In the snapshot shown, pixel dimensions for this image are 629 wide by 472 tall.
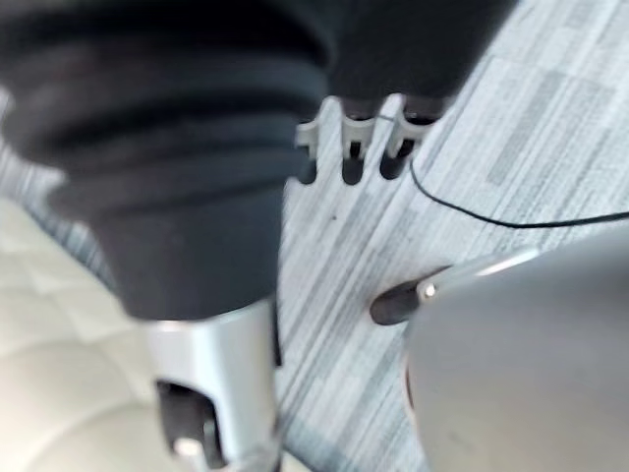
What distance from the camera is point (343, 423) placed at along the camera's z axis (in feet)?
1.82

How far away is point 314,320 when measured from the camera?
0.61 meters

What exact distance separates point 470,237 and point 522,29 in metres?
0.41

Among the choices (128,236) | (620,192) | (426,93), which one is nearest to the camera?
(128,236)

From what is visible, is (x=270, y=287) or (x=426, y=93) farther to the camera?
(x=426, y=93)

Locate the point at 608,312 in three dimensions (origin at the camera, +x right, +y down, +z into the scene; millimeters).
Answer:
(117, 25, 112)

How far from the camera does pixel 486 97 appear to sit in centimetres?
55.1

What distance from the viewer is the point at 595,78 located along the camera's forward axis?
0.49m

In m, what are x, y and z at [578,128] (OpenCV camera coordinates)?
(0.452, -0.198, 0.487)

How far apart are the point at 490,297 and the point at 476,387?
2.08 inches

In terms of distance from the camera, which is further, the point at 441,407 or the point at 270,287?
the point at 441,407

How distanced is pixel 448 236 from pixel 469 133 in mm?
200

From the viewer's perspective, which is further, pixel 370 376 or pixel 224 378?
pixel 370 376

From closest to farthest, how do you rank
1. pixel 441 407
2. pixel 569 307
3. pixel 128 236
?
pixel 128 236 < pixel 569 307 < pixel 441 407

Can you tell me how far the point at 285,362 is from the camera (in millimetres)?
621

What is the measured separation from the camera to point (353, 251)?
0.60 meters

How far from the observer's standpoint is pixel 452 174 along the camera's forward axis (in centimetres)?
55.1

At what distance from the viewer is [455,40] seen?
0.07m

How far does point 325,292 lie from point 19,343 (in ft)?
1.78

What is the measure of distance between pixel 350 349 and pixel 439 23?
565 mm

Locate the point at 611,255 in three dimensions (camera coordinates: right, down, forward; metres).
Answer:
(0.131, 0.003, 0.125)

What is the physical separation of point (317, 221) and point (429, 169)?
0.24m

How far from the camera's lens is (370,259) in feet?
1.92
